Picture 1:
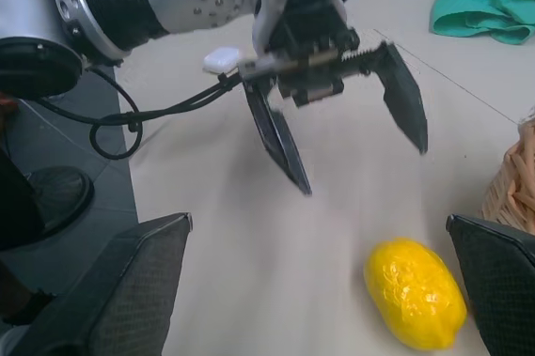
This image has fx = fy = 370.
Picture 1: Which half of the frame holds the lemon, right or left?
right

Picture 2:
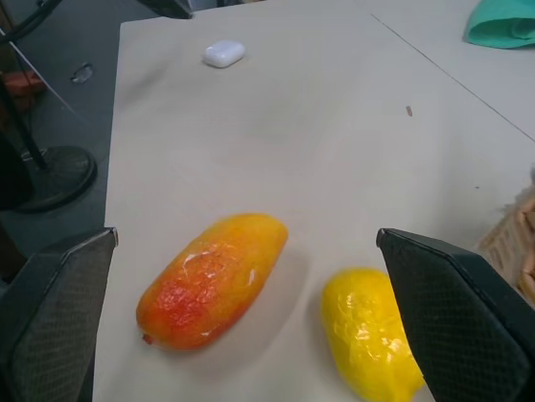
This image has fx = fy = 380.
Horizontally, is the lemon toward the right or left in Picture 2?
right

